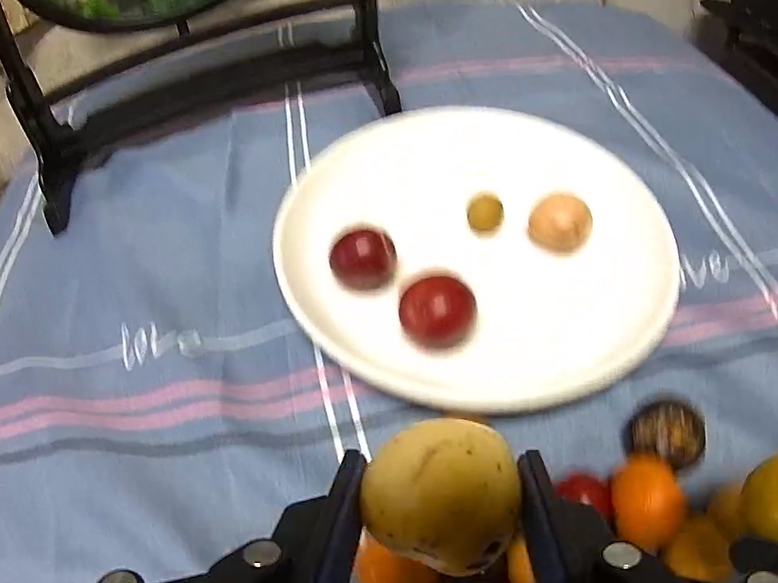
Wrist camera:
**I need to know whether the yellow-green fruit located at (440, 494) is too wide for fingers that open to 20 millimetres. Is it?**
Yep.

**Is the yellow-green fruit located at (440, 494) a place that the white plate located at (600, 342) reaches by moving closer to the camera or farther from the camera?**
Closer.

**Which way must the yellow-green fruit located at (440, 494) move to reach the white plate located at (600, 342), left or right?**
Right.

**Against the white plate located at (600, 342), is the yellow-green fruit located at (440, 494) down or up in the picture?**
Down.

